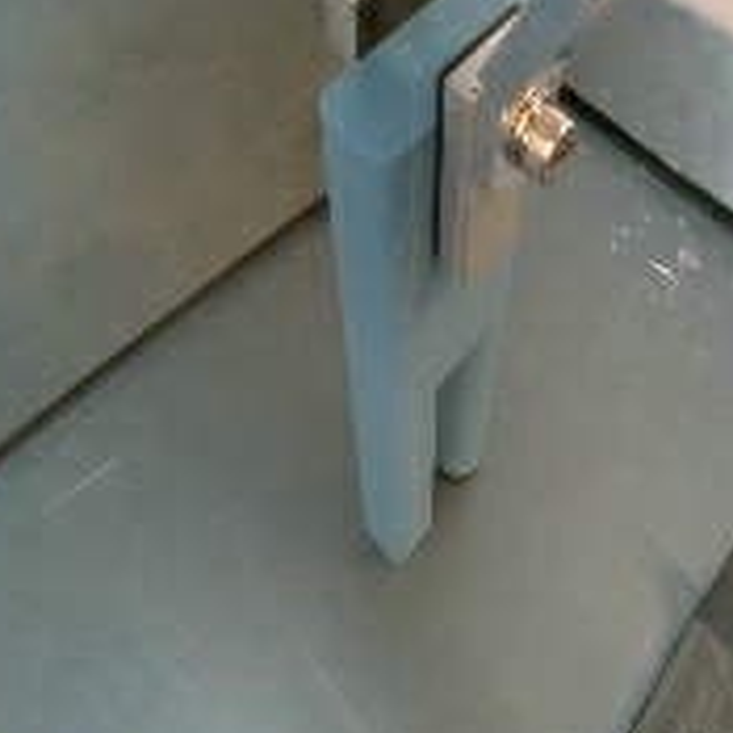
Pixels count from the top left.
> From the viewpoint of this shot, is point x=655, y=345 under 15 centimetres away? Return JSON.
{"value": false}
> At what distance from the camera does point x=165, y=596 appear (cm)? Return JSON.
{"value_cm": 23.3}
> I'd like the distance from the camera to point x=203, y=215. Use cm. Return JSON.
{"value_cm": 28.4}
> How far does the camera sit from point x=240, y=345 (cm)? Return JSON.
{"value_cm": 28.2}
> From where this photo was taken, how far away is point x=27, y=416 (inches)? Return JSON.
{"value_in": 10.0}
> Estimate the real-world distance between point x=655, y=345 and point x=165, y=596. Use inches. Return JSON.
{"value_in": 8.4}
